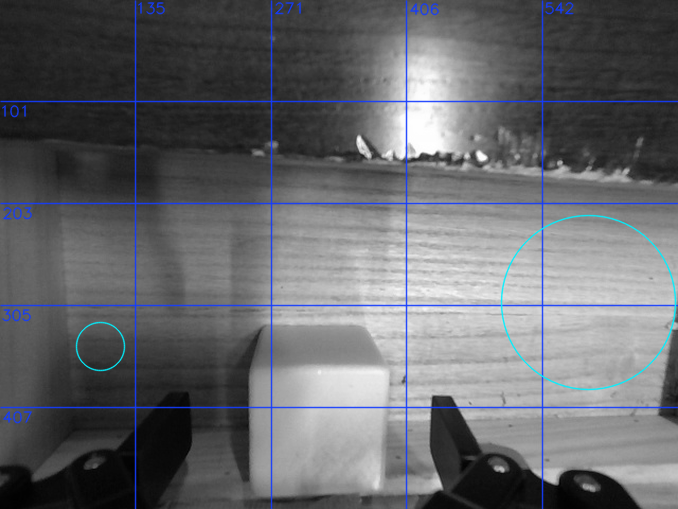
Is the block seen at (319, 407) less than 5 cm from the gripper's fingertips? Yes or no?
Yes.
